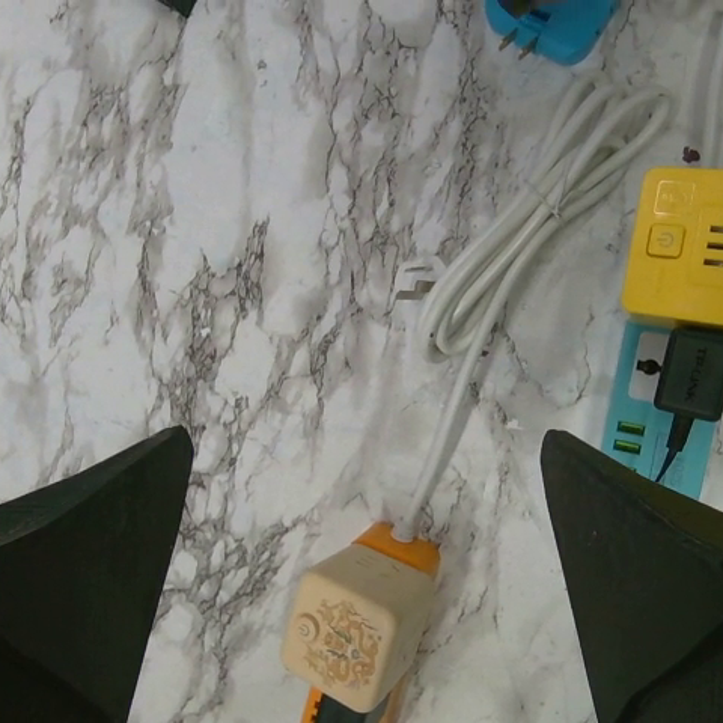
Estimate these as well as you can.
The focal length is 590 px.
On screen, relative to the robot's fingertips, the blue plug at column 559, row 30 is higher.
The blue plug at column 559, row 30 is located 11 in from the end effector's fingertips.
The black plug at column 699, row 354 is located 6 in from the end effector's fingertips.
